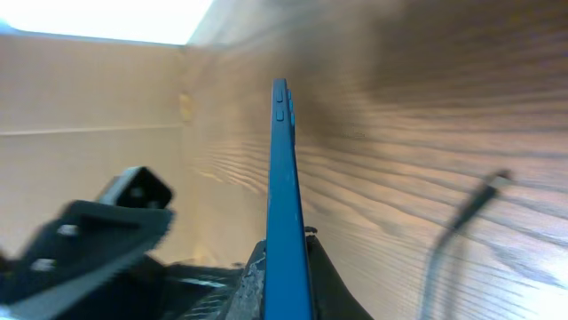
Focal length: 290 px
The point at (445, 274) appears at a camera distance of 18 centimeters.
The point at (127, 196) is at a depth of 22 centimeters.
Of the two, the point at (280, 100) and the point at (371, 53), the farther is the point at (371, 53).
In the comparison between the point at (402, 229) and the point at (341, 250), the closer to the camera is the point at (402, 229).
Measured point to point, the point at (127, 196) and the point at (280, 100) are 15 centimeters apart.
